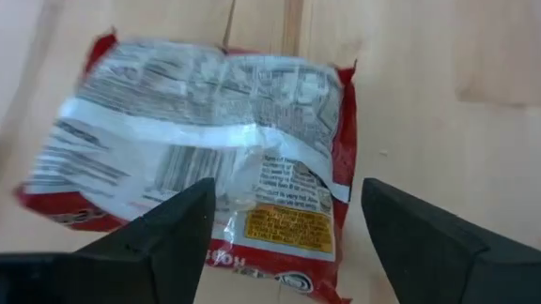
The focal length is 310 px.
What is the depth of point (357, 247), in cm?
14.4
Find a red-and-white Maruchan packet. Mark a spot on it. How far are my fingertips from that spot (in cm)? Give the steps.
Where the fingertips would meet: at (290, 190), depth ≈ 11.0 cm
Red-and-white Maruchan packet: at (185, 112), depth ≈ 12.6 cm
Ahead = object depth - fingertip depth = 12.6 - 11.0 = 1.6 cm
Right of the fingertips ≈ -4.2 cm
Down from the fingertips ≈ -3.0 cm
Total distance = √(ahead² + right² + down²) = √(1.6² + (-4.2)² + (-3.0)²) = 5.4 cm
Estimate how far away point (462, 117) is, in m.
0.16
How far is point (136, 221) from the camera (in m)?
0.07
